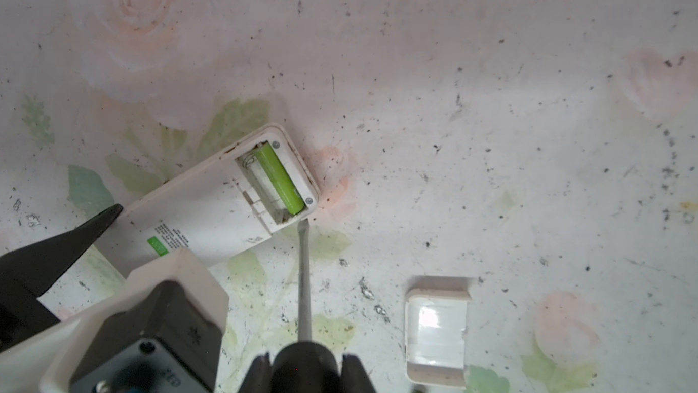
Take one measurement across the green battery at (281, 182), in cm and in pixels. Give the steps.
Physical size ≈ 4.1 cm
Opposite edges: (260, 146), (299, 212)
Size in pixels = √((299 − 260)² + (212 − 146)²) = 77 px
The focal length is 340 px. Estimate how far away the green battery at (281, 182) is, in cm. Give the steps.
Distance = focal length × physical size / size in pixels = 340 × 4.1 / 77 = 18.1 cm
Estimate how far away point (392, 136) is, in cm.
19.4
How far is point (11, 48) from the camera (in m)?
0.23
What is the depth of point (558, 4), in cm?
16.9
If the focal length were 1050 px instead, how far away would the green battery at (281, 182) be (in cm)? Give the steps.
Distance = focal length × physical size / size in pixels = 1050 × 4.1 / 77 = 55.9 cm
